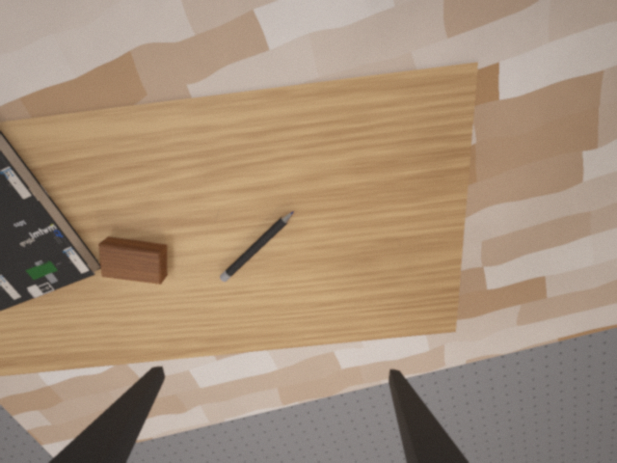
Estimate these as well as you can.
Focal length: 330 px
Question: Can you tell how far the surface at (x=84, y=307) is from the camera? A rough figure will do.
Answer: approximately 348 millimeters

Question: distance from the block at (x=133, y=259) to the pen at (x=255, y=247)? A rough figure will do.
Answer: approximately 113 millimeters

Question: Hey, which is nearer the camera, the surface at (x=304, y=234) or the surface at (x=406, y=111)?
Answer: the surface at (x=406, y=111)

